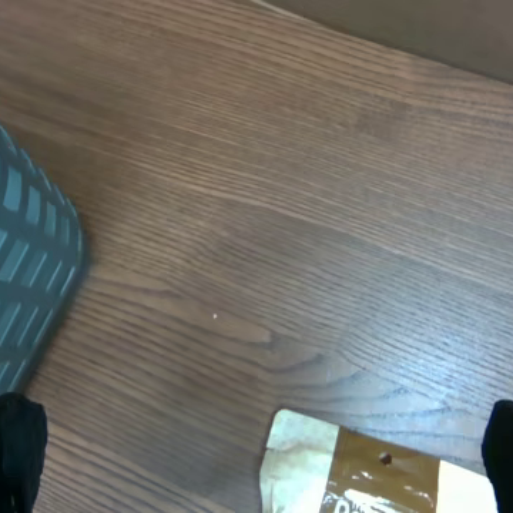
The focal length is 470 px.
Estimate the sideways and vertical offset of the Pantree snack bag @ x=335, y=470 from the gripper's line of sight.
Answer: Move the gripper 4.9 centimeters right and 17.9 centimeters down.
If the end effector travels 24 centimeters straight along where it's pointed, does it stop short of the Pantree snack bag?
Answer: No
